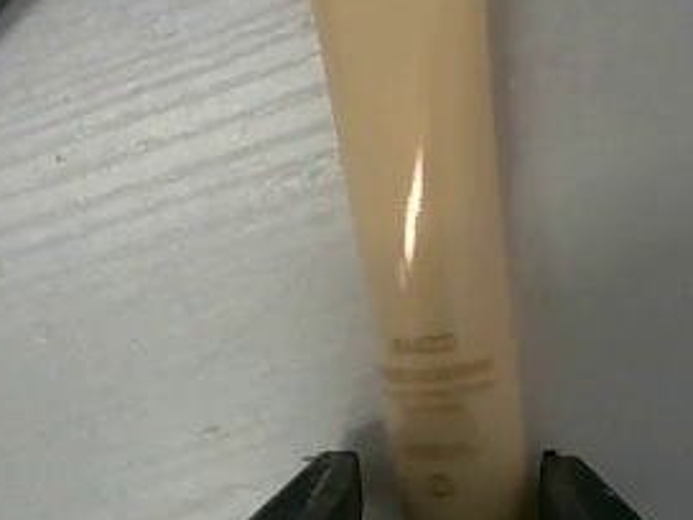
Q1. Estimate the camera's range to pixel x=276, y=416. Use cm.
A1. Looking through the camera, pixel x=276, y=416 is about 15.1 cm away.

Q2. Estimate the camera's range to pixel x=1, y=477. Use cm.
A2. Looking through the camera, pixel x=1, y=477 is about 16.1 cm away.

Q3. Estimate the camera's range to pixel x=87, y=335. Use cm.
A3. Looking through the camera, pixel x=87, y=335 is about 15.3 cm away.

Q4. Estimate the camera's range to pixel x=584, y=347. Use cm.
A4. Looking through the camera, pixel x=584, y=347 is about 14.0 cm away.

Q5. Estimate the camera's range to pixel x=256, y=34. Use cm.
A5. Looking through the camera, pixel x=256, y=34 is about 14.1 cm away.

